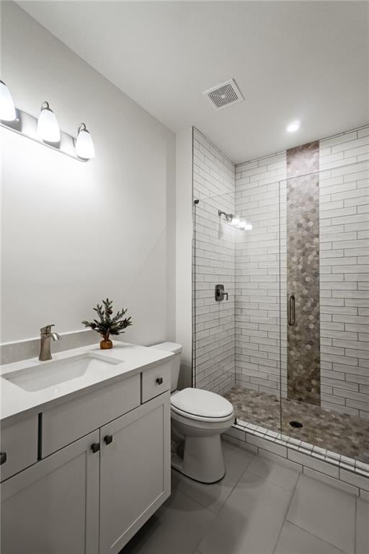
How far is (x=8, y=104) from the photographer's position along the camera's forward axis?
3.73 feet

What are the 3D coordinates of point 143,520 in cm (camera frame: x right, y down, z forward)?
(-20, 115, 117)

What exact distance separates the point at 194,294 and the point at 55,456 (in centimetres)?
157

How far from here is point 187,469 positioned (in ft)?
5.41

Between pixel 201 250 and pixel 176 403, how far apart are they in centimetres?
130

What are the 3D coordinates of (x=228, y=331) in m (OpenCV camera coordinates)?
(0.45, 0.56, 2.55)

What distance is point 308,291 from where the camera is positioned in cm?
231

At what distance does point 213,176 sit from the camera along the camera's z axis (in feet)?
8.43

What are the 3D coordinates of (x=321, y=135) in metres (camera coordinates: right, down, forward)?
(1.32, -1.35, 2.39)

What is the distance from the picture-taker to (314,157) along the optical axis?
2486 millimetres

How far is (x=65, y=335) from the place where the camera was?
142 cm

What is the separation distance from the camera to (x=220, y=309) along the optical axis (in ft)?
8.21

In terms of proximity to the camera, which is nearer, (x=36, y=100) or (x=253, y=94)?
(x=36, y=100)

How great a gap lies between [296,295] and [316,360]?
63cm

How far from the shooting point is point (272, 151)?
2688 millimetres

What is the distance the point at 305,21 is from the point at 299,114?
0.80 metres

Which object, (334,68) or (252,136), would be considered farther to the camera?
(252,136)

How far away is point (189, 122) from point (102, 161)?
992 millimetres

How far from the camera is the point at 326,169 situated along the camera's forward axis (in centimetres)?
224

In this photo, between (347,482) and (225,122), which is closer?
(347,482)

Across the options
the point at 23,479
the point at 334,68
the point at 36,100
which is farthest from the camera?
the point at 334,68

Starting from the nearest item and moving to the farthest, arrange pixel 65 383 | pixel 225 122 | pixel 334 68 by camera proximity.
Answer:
pixel 65 383 < pixel 334 68 < pixel 225 122

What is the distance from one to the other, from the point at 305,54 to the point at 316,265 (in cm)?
157
